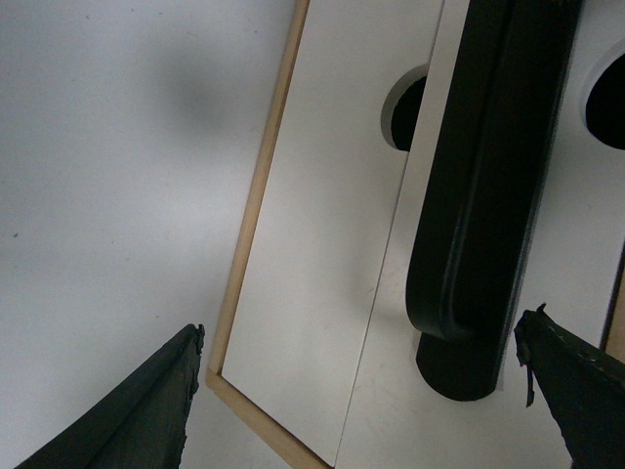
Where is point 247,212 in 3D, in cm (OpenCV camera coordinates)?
(-4.2, -1.7, 25.1)

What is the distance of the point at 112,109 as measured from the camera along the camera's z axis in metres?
0.20

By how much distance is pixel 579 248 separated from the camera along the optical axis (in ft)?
0.36

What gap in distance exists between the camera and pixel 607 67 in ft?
0.37

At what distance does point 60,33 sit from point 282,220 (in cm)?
14.0

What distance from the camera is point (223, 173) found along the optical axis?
0.811ft

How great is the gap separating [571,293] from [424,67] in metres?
0.11

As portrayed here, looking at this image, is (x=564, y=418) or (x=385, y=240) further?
(x=385, y=240)

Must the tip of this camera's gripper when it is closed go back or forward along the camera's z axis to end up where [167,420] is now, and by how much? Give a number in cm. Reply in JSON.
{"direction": "back", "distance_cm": 1.9}

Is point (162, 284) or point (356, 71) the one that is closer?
point (356, 71)

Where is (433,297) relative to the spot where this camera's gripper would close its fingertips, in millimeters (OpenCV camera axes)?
(25, -6, 7)

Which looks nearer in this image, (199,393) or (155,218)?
(155,218)

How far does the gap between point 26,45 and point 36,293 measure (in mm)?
116

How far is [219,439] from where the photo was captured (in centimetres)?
26.9

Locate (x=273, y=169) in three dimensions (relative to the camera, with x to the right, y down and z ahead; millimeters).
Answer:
(-24, -43, 237)

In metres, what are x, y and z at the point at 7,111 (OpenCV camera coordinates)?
(-0.139, -0.058, 0.175)

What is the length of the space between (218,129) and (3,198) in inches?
4.58

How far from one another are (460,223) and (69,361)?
207mm

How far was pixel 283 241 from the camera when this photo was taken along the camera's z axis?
0.21m

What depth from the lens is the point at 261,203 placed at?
0.787ft

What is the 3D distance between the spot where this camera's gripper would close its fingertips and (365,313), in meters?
0.06

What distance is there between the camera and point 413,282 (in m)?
0.11

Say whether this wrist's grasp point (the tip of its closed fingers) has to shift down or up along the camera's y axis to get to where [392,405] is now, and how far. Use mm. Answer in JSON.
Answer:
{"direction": "down", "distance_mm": 39}

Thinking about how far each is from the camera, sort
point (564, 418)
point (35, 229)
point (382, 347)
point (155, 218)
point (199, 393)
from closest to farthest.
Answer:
point (564, 418) < point (382, 347) < point (35, 229) < point (155, 218) < point (199, 393)

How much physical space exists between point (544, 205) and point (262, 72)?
0.20 m

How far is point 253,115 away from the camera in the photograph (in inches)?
10.08

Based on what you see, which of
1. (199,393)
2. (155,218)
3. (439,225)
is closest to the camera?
(439,225)
